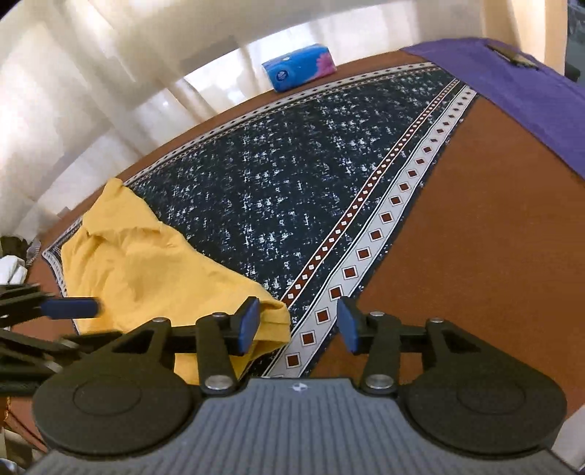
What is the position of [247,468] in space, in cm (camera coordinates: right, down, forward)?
(-0.8, 3.8, 3.2)

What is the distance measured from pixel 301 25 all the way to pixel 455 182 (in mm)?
481

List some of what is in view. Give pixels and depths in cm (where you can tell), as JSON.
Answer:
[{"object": "purple cloth", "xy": [512, 91]}, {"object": "blue tissue pack", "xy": [298, 71], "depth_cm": 46.0}]

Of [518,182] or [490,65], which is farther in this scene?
[490,65]

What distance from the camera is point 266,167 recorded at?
1.130 ft

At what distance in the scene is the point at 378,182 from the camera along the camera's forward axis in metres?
0.266

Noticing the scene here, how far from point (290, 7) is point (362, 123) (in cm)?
35.1

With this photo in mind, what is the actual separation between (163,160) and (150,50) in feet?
0.843

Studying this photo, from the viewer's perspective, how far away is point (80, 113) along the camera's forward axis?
0.455 m

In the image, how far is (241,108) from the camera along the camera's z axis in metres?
0.519

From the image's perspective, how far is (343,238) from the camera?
0.791ft

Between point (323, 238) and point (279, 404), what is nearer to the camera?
point (279, 404)

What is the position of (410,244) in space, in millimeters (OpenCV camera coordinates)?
(96, 7, 215)

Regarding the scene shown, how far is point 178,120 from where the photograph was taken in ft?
1.850

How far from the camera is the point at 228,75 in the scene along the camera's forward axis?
521 mm

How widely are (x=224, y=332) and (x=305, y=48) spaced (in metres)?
0.574

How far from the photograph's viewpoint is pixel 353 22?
46.3 cm
